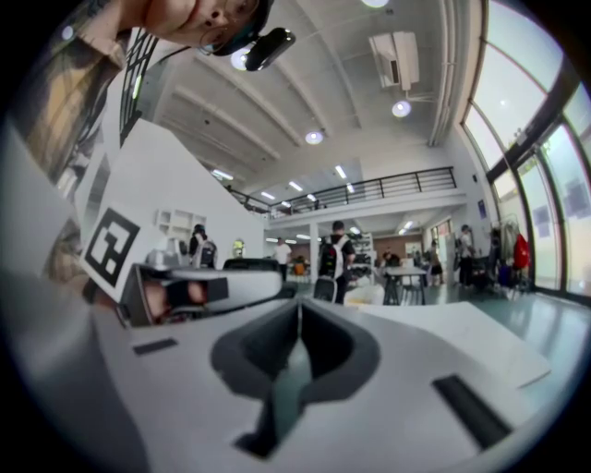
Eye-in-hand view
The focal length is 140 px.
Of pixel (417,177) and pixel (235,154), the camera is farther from pixel (235,154).
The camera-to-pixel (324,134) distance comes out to 17.1ft.
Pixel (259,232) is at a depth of 13.8ft.
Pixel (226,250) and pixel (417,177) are 19.1ft apart.
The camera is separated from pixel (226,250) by 9.9ft.
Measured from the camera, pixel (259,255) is 13.4ft away.
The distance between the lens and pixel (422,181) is 10.9ft.
